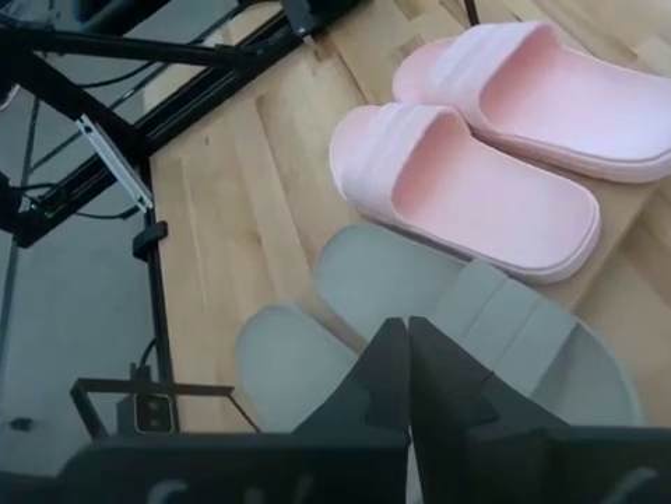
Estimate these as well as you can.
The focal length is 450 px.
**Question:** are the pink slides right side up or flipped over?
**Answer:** right side up

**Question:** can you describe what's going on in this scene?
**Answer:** a pink pair and a grey-green pair of slides are laid out on a light wooden surface. dark gripper jaws poke in from the bottom of the view. over on the left there's a black metal frame with some cables, with a grey floor behind it.

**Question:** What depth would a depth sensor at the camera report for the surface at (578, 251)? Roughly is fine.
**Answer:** 28 cm

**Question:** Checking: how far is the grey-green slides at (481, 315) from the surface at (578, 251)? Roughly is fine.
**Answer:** 8 cm

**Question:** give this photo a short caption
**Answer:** two pairs of slides on a wooden surface

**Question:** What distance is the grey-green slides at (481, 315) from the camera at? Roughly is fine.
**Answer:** 27 cm

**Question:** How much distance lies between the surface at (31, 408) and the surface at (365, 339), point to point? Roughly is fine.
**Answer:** 230 cm

